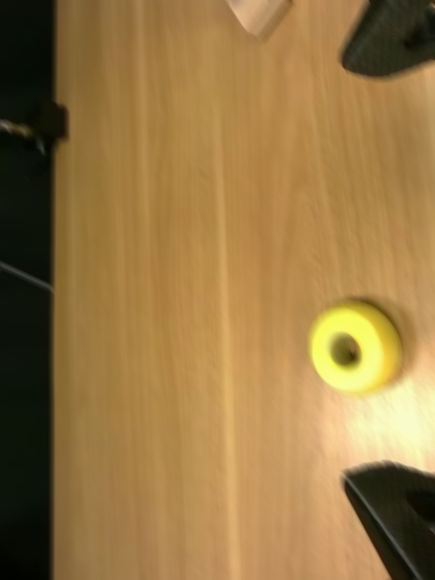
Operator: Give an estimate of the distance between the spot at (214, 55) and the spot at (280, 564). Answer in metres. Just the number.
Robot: 0.375
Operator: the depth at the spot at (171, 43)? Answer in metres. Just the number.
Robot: 0.374
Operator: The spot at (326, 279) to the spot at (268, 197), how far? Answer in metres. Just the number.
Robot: 0.074
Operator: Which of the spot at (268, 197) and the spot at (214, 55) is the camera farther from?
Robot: spot at (214, 55)
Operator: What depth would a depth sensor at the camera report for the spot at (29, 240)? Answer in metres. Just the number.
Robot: 0.634
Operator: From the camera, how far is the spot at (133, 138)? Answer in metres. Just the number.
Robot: 0.422
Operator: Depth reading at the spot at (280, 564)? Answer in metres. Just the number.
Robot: 0.269
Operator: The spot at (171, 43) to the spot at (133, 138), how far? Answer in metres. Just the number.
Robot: 0.098
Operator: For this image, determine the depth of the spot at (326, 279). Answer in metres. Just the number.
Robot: 0.246
